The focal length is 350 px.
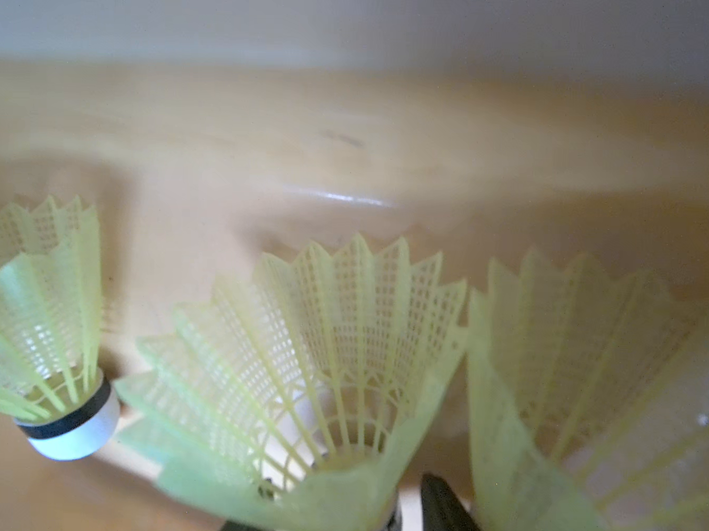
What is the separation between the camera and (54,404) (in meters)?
0.10

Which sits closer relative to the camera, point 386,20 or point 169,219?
point 386,20

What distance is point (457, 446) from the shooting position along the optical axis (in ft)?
0.32

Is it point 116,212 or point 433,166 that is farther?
point 116,212

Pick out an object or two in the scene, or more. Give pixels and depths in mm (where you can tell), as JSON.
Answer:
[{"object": "shuttlecock", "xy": [321, 381]}, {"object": "box", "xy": [321, 129], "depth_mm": 84}]

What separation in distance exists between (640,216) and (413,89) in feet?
0.17

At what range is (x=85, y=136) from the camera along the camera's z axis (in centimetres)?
10.0

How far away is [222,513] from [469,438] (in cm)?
6.4

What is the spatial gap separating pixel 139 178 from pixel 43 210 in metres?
0.04

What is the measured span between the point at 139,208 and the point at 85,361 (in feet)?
0.17

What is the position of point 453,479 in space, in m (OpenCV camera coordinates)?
(0.028, 0.058, 0.100)

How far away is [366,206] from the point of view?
0.285ft

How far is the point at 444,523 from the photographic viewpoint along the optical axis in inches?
2.87

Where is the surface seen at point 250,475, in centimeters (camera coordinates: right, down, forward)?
(-2.7, 5.0, 8.7)

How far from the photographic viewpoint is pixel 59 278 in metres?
0.10

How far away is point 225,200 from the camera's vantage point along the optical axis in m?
0.09

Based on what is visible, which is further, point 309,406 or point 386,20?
point 309,406

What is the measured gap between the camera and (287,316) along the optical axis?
0.10 meters
